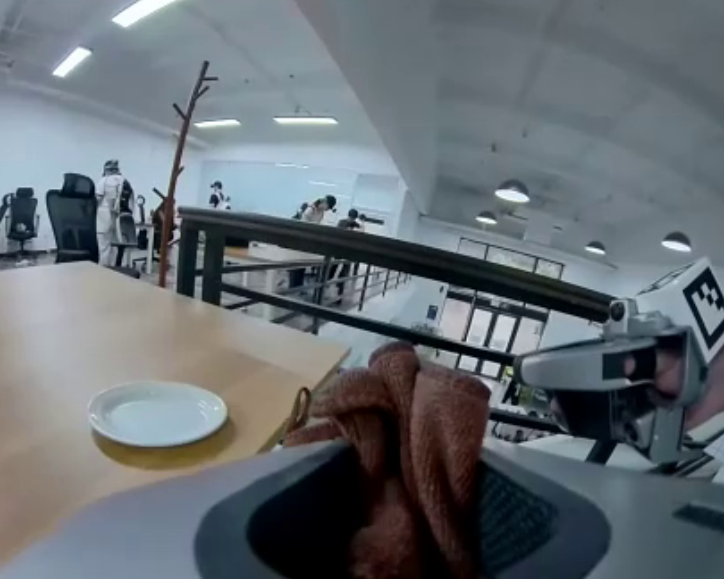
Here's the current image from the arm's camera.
(1) Need depth of the cloth seen at <406, 461> from the camera.
Solution: 8.2 cm
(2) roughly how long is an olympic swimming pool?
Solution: an olympic swimming pool is 50 metres long.
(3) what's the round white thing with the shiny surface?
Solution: a white plate
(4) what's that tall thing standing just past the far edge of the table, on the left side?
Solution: it's a brown wooden coat rack with short pegs.
(5) Is the plate seen at <158, 411> in excess of 42 cm from the lens?
Solution: No
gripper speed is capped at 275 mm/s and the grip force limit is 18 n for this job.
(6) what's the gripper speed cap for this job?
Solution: the gripper speed is capped at 275 mm/s.
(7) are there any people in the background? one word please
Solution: yes
